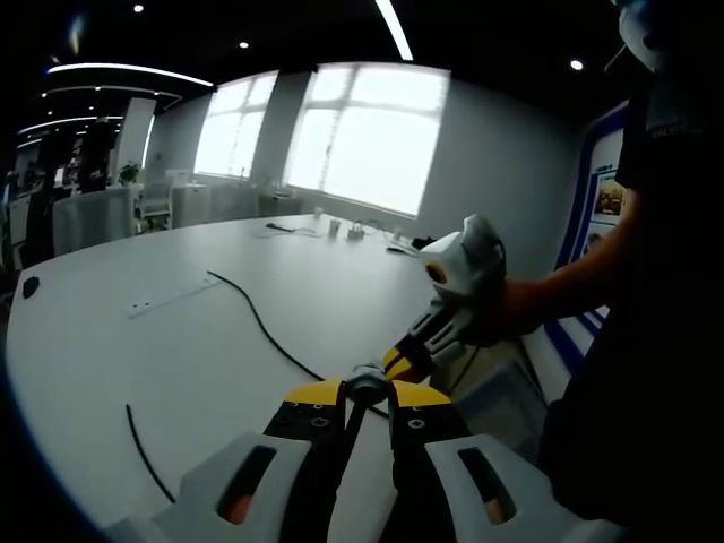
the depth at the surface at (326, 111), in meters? 2.425 m
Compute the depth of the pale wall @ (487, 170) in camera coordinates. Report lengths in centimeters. 196.8 cm
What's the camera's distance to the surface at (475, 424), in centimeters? 26.7 cm
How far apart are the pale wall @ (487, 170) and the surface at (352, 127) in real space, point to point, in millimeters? 1546 mm
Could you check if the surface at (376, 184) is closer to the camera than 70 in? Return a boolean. False
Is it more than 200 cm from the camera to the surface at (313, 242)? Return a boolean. False
